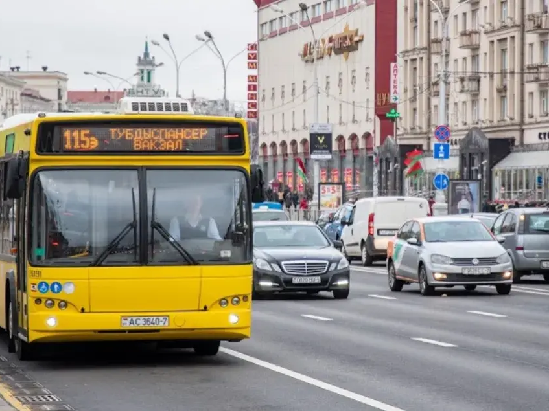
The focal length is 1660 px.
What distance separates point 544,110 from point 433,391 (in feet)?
212

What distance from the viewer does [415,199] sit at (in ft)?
142

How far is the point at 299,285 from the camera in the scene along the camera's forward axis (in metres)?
27.8

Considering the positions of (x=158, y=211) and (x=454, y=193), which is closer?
(x=158, y=211)

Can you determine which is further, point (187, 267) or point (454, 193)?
point (454, 193)

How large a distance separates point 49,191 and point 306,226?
14013mm

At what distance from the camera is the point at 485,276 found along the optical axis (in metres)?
29.1

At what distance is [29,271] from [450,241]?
15.2 metres

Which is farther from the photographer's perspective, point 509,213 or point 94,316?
point 509,213

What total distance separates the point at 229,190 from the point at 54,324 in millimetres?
2070

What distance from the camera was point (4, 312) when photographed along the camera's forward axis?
17279 millimetres

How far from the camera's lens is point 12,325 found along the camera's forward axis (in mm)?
16680

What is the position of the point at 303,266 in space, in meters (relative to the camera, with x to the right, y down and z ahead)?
(0.49, 1.04, 27.87)

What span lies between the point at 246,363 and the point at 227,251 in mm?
1190

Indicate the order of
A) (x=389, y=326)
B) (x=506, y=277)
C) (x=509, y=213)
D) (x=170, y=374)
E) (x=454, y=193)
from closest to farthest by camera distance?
(x=170, y=374), (x=389, y=326), (x=506, y=277), (x=509, y=213), (x=454, y=193)

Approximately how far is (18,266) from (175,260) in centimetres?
168

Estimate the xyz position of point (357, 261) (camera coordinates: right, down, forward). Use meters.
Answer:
(2.46, 1.65, 49.10)

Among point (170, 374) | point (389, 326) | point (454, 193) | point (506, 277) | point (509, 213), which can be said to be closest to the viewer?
point (170, 374)

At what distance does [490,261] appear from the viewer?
95.3ft

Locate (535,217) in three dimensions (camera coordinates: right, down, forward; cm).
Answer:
(539, 25, 3417)

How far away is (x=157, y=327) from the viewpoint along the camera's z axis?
15.5 m

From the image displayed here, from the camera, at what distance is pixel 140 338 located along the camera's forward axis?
15.6m

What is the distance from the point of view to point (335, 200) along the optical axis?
6614cm
